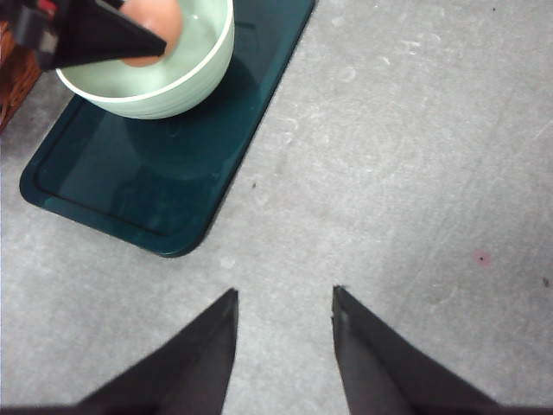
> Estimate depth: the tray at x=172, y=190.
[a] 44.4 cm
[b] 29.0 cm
b
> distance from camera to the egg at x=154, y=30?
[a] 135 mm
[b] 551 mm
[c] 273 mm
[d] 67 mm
c
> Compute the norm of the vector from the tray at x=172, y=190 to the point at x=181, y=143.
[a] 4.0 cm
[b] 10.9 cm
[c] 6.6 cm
a
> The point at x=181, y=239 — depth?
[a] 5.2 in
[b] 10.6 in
b
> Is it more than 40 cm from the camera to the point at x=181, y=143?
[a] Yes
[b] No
b
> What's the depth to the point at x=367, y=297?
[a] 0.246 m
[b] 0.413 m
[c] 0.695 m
a
